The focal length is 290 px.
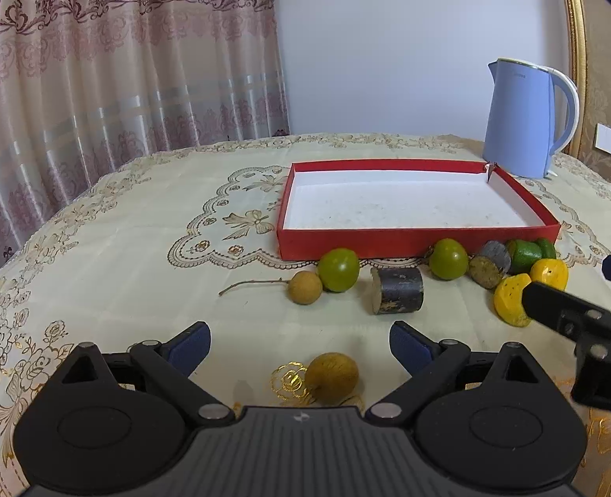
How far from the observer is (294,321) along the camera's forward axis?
216 millimetres

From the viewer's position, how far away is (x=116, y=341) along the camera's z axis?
0.199 meters

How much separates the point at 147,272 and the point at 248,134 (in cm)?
113.5

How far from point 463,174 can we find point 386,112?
0.925 meters

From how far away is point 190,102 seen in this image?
0.910 meters

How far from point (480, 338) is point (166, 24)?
1.168 m

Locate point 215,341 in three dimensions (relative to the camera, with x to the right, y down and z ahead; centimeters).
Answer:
(-6.7, 6.8, 20.3)

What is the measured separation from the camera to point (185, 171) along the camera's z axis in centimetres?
54.3

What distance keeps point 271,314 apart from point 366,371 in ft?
0.283

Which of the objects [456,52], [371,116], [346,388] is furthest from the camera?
[371,116]

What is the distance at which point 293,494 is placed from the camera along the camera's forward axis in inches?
1.44

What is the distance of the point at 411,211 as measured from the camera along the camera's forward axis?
33.9 cm

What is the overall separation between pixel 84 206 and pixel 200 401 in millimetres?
592

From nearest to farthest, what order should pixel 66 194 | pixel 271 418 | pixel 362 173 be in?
pixel 271 418 < pixel 362 173 < pixel 66 194

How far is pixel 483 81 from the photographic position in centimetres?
92.3

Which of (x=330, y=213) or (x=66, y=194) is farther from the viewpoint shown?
(x=66, y=194)

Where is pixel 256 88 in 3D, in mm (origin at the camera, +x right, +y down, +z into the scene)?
(-224, -740, 1200)

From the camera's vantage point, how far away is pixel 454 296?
8.81 inches

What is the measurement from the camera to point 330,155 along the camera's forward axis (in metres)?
0.531

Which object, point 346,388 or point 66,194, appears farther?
point 66,194

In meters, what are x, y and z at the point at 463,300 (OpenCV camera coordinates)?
(0.132, 0.043, 0.219)

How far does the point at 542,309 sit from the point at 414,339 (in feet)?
0.227

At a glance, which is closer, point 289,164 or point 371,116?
point 289,164
